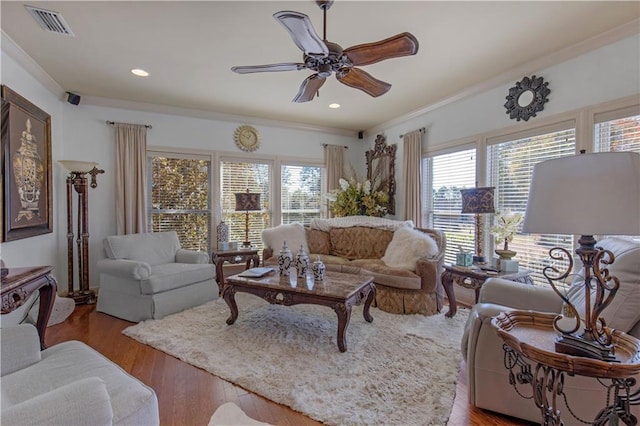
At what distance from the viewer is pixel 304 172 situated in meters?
5.66

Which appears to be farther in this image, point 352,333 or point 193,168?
point 193,168

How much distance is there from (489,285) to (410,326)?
100 cm

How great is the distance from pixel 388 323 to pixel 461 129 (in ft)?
8.70

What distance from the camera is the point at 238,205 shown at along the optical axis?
15.1 feet

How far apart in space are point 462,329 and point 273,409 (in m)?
2.08

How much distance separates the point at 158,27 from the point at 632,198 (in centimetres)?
316

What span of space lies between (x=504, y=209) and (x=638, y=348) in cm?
245

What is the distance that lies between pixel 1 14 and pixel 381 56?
2.85 metres

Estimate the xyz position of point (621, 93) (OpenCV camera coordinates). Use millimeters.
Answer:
(2520, -999, 2541)

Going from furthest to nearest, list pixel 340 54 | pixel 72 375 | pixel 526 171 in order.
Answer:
pixel 526 171, pixel 340 54, pixel 72 375

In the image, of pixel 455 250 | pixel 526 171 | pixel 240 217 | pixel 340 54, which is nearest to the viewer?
pixel 340 54

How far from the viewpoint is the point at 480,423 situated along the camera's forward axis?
1.75 meters

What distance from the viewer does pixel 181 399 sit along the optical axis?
1.95m

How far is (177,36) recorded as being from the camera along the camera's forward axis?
8.48ft

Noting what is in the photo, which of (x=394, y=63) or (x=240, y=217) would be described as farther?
(x=240, y=217)

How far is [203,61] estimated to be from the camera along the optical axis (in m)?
3.06

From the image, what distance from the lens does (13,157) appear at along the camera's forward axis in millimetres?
2748

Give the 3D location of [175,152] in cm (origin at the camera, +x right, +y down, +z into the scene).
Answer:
(-219, -92, 461)

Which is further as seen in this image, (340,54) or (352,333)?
(352,333)

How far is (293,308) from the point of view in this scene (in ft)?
11.7

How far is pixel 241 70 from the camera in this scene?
2.31 m

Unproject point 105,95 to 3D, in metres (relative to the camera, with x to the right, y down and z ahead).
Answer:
(-2.85, -1.56, 4.04)
